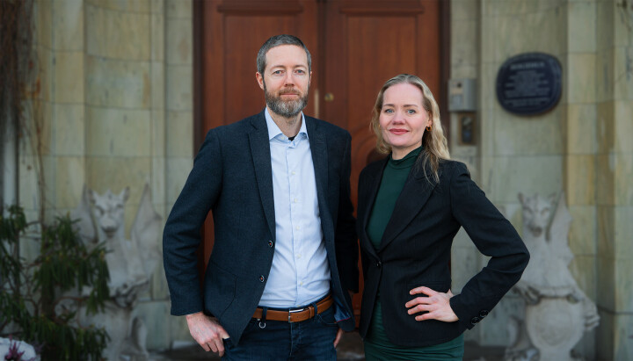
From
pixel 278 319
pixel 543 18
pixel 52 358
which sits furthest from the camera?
pixel 543 18

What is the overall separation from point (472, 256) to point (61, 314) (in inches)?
118

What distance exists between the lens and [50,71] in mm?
3895

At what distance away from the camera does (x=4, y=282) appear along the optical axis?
3377mm

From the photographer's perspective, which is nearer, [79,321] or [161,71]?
[79,321]

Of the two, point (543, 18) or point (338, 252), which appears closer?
point (338, 252)

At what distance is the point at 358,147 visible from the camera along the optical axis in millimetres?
4555

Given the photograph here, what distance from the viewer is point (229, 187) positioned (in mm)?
2012

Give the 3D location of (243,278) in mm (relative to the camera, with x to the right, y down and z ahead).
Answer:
(-259, 347, 1977)

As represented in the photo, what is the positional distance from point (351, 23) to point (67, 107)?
7.33 feet

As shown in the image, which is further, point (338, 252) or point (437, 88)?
point (437, 88)

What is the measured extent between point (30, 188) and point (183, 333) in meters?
1.63

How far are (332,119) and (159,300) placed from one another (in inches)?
78.6

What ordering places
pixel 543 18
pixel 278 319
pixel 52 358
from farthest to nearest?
pixel 543 18 > pixel 52 358 > pixel 278 319

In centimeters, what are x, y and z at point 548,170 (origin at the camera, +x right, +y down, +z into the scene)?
(179, -7, 432)

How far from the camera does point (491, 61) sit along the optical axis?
14.4 feet

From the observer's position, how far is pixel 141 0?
4.36 m

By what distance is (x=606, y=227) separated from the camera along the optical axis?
402cm

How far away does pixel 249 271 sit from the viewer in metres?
1.97

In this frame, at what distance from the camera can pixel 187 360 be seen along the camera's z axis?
4145 millimetres

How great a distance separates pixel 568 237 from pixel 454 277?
94cm

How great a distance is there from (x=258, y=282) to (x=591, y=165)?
10.3ft

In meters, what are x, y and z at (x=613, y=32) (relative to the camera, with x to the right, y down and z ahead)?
(2.10, -1.04, 3.96)
